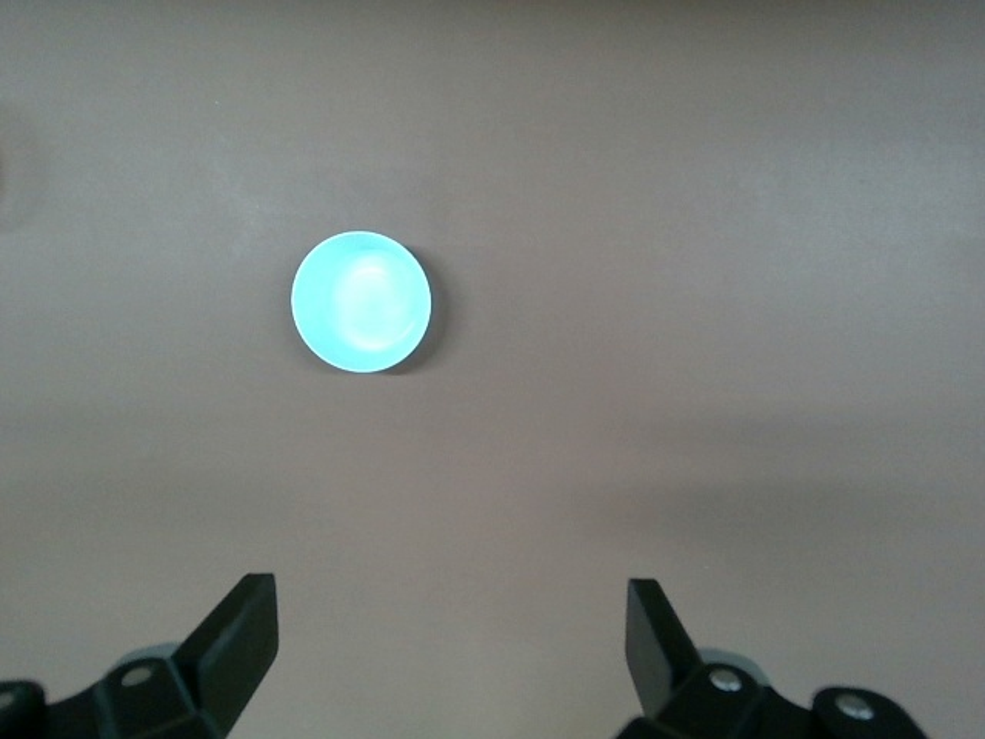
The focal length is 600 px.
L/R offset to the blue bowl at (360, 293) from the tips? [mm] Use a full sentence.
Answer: The off-center distance of the blue bowl at (360, 293) from the gripper centerline is 110 mm left.
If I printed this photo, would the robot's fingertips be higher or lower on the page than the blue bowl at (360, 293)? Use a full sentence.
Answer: The robot's fingertips are lower in the photo.
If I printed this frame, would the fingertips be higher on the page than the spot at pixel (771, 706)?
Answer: Yes.
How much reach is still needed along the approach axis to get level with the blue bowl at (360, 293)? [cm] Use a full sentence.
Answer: To be level with the blue bowl at (360, 293), the gripper must still advance 39.8 cm.
